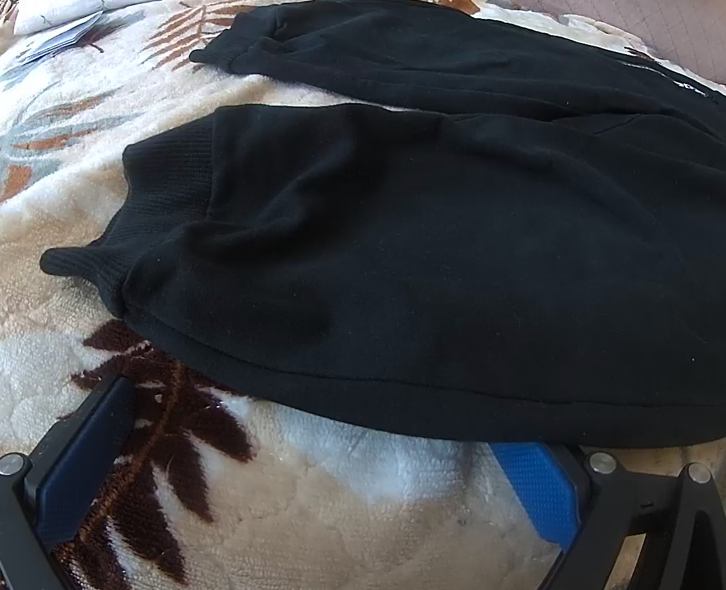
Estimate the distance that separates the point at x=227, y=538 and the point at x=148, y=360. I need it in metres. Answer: 0.054 m.
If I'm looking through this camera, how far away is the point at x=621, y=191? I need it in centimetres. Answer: 14.7 cm.
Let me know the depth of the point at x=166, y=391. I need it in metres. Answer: 0.097 m.
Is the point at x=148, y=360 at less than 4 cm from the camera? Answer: No.
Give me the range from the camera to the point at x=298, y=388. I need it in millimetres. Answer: 93 mm.
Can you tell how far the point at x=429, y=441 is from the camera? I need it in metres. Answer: 0.094 m.
